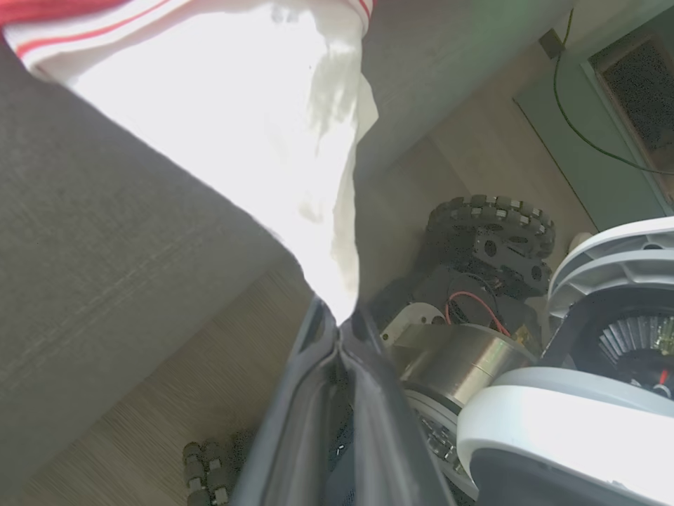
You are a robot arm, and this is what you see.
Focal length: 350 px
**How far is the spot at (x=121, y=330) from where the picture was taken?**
I'd estimate 159 millimeters.

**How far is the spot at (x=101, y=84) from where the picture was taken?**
I'd estimate 132 millimeters.

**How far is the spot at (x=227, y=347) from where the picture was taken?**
I'd estimate 516 millimeters.

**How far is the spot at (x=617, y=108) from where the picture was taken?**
I'd estimate 770 millimeters.

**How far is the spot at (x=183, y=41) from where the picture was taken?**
I'd estimate 139 millimeters.

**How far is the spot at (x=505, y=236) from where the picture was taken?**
I'd estimate 557 millimeters.

